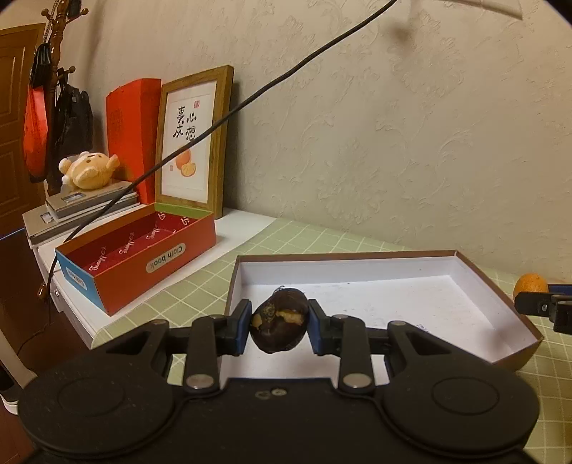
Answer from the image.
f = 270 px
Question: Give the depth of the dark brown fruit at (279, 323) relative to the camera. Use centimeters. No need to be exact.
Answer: 12 centimeters

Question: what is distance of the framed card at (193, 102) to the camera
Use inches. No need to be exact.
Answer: 22 inches

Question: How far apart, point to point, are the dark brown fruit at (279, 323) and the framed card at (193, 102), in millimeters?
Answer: 601 millimeters

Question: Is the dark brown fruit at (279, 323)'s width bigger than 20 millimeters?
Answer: yes

